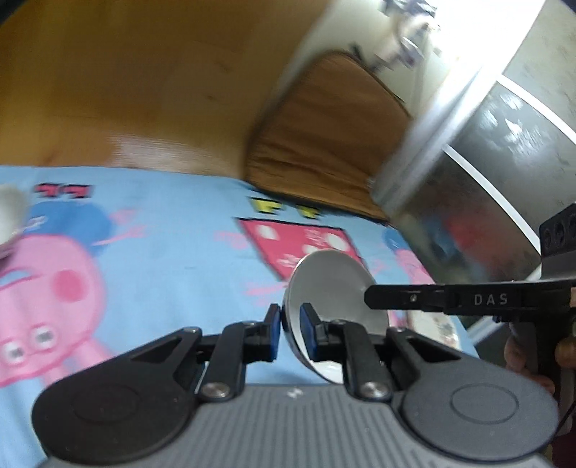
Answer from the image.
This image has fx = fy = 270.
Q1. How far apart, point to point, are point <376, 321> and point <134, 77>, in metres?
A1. 0.415

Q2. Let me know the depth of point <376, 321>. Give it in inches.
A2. 7.3

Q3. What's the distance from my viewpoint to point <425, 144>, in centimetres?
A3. 63.5

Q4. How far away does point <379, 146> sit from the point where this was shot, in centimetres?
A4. 59.8

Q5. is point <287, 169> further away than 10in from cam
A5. Yes

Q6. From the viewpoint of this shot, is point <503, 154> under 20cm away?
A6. No

